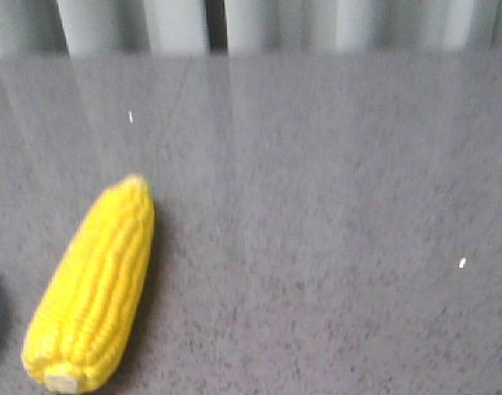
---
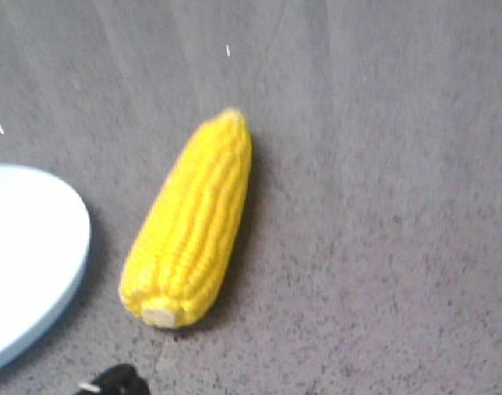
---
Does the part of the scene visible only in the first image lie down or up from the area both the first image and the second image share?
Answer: up
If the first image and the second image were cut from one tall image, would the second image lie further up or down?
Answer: down
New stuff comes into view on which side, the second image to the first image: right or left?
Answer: right
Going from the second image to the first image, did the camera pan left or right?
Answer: right
